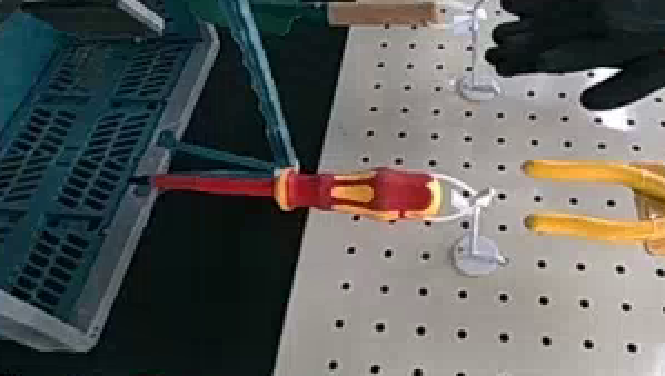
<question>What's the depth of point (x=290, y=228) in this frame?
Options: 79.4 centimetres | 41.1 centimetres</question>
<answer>41.1 centimetres</answer>
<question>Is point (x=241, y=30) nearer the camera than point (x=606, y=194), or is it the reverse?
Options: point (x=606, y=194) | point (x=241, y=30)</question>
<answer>point (x=241, y=30)</answer>
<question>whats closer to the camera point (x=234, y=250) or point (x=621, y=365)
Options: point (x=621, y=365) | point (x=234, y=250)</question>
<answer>point (x=621, y=365)</answer>
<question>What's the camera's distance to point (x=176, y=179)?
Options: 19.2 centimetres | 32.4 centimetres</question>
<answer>32.4 centimetres</answer>
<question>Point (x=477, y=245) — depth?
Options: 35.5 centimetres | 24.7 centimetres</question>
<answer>35.5 centimetres</answer>
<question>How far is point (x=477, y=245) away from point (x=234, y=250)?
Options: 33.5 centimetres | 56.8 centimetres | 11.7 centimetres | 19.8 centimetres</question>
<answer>19.8 centimetres</answer>
